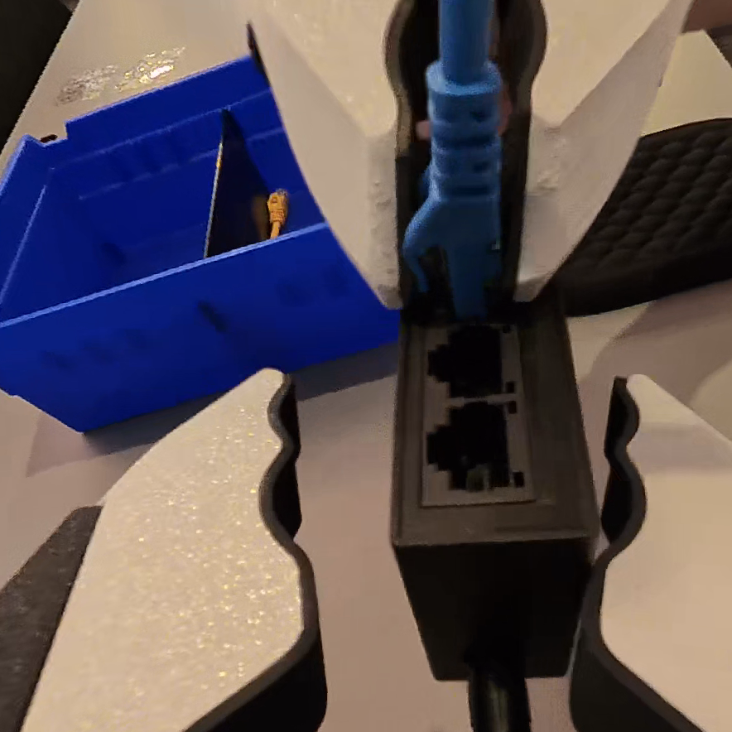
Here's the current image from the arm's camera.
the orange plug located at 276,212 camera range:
52.1 cm
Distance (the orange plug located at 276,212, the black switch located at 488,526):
46.9 cm
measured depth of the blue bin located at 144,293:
35.9 cm
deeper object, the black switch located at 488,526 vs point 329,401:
point 329,401
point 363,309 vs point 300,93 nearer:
point 300,93
